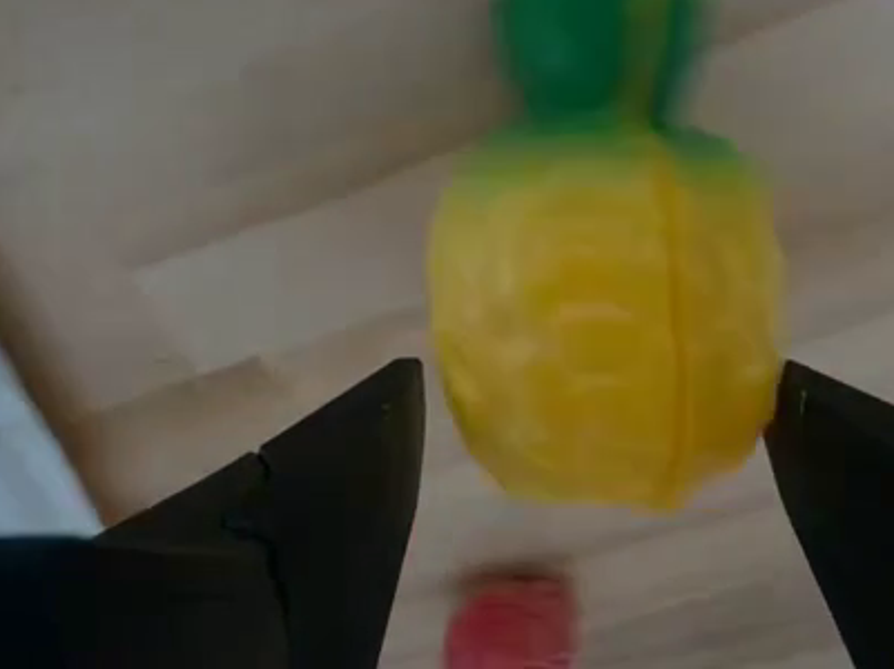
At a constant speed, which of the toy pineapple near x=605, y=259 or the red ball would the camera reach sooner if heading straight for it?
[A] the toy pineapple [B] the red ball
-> [A] the toy pineapple
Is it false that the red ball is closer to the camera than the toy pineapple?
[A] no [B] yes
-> [B] yes
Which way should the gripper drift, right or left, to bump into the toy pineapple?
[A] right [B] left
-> [A] right
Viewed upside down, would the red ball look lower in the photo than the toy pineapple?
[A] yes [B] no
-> [B] no
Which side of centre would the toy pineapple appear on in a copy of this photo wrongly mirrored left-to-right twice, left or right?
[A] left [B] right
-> [B] right
